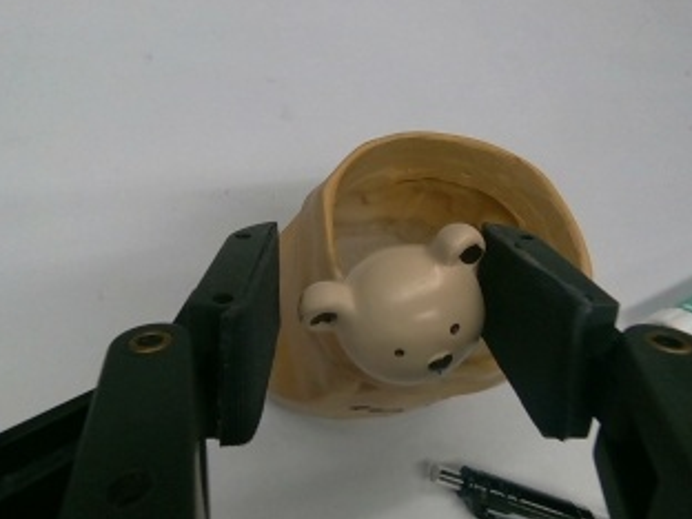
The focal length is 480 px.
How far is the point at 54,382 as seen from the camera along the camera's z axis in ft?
0.49

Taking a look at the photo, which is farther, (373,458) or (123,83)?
(123,83)

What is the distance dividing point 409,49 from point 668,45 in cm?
20.9

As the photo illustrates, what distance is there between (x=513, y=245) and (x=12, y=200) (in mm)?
169

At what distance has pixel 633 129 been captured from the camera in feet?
0.94

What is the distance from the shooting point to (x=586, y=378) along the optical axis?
0.251 feet

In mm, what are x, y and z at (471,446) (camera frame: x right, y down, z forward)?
(47, 71, 181)

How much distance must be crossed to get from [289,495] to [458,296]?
0.12m

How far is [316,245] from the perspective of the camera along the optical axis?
95 mm

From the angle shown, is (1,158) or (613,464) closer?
(613,464)

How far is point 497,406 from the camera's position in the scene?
19.1cm

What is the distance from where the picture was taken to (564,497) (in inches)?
7.24

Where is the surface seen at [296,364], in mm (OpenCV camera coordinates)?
(-13, 28, 128)

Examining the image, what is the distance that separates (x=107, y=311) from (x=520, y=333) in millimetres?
135

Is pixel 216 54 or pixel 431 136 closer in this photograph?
pixel 431 136

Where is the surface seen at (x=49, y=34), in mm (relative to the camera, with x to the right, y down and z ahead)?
(-124, -94, 200)

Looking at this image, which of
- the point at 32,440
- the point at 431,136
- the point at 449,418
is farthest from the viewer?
the point at 449,418

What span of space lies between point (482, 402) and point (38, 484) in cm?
16.1

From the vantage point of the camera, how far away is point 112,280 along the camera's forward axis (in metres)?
0.17

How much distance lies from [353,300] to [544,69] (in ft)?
0.88

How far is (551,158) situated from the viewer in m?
0.26

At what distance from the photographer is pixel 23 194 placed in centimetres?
17.1

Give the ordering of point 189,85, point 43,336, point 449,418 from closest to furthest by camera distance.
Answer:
point 43,336 < point 449,418 < point 189,85
